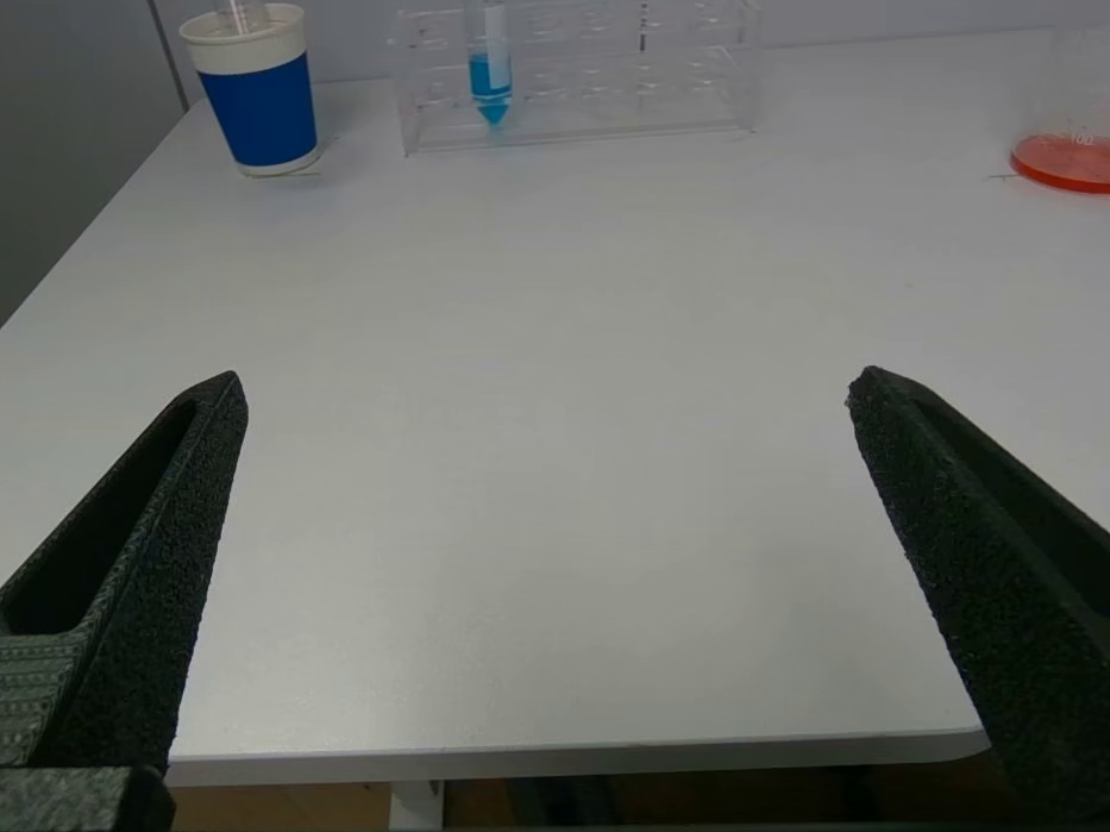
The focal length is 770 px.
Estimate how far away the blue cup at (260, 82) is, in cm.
48.9
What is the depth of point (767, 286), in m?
0.370
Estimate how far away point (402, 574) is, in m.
0.261
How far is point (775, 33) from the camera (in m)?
0.645
